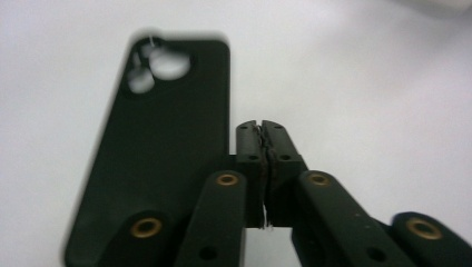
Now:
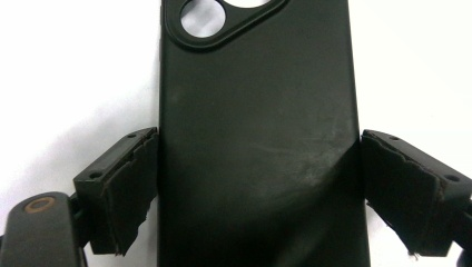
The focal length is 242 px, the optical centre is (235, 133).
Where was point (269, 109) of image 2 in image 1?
[168, 129]
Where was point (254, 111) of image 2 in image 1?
[159, 130]
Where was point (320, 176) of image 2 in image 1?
[194, 168]
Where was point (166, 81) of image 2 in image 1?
[111, 114]
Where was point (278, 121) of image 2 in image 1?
[172, 135]
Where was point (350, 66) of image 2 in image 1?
[223, 108]
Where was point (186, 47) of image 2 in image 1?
[127, 96]
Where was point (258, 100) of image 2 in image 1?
[163, 124]
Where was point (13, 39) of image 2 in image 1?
[28, 94]
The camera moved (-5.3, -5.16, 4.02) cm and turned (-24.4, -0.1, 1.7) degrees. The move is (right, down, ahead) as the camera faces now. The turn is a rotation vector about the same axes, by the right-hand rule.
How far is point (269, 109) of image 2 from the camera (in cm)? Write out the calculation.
Match in image 1: (168, 129)
Lens distortion: small
Without the rotation = (168, 129) rotated by (24.4, 0.1, -1.7) degrees = (160, 21)
Disparity in x = 160 − 269 = -109 px
Pixels from centre = 160 − 235 = -75 px
Depth = (focal length × move right − pixels from centre × move ahead) / disparity = (242 × (-5.3) − (-75) × 4.02) / (-109) = (-1282.6 − (-301.5)) / (-109) = -981.1 / (-109) = 9.0 cm
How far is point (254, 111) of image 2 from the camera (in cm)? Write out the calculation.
Match in image 1: (159, 130)
Lens distortion: small
Without the rotation = (159, 130) rotated by (24.4, 0.1, -1.7) degrees = (150, 22)
Disparity in x = 150 − 254 = -104 px
Pixels from centre = 150 − 235 = -85 px
Depth = (focal length × move right − pixels from centre × move ahead) / disparity = (242 × (-5.3) − (-85) × 4.02) / (-104) = (-1282.6 − (-341.7)) / (-104) = -940.9 / (-104) = 9.0 cm
